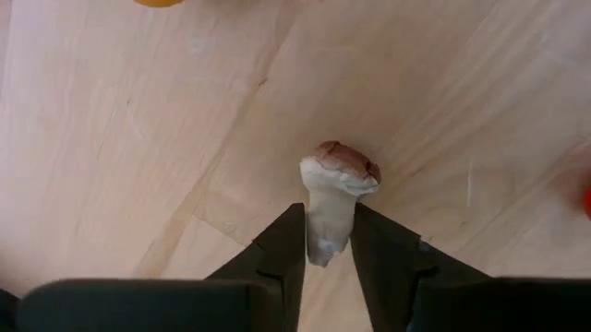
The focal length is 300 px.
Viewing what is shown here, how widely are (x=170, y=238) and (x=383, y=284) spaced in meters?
0.097

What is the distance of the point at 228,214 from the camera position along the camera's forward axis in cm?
12.1

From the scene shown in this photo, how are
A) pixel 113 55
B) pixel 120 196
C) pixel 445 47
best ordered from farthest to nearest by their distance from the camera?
1. pixel 120 196
2. pixel 113 55
3. pixel 445 47

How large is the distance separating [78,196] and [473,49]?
0.536ft

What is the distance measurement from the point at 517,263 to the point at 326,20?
10.6 centimetres

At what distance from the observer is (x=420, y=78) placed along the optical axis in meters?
0.090

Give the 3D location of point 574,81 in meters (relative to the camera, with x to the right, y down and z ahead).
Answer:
(0.078, -0.025, 0.083)

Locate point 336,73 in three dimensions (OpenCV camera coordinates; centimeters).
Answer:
(1.2, -3.0, 9.4)

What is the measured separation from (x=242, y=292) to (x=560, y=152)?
10.4 cm

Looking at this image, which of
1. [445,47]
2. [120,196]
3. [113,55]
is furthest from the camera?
[120,196]

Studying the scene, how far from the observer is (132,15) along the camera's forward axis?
100 mm

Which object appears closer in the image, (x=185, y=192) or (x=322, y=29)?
(x=322, y=29)

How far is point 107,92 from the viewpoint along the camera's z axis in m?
0.112

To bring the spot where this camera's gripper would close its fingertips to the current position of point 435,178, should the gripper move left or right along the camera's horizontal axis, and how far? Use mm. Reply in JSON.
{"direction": "right", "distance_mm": 36}

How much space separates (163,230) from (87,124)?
0.053 metres

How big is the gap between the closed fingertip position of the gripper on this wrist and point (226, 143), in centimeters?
4.6

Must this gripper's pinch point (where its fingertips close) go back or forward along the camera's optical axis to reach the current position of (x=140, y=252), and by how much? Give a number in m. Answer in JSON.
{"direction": "forward", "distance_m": 0.029}

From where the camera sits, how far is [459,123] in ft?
0.304

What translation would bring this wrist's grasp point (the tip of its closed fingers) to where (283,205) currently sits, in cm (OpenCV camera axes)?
(-1.5, -0.5, 0.5)

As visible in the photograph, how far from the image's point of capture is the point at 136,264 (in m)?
0.142

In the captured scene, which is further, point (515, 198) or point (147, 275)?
point (147, 275)

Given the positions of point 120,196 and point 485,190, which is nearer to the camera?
point 485,190

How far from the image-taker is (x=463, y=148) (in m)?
0.095

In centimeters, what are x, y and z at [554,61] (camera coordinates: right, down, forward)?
(7.1, -3.0, 8.2)

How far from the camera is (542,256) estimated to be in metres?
0.103

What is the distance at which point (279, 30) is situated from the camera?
0.304 ft

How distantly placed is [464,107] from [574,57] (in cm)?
2.9
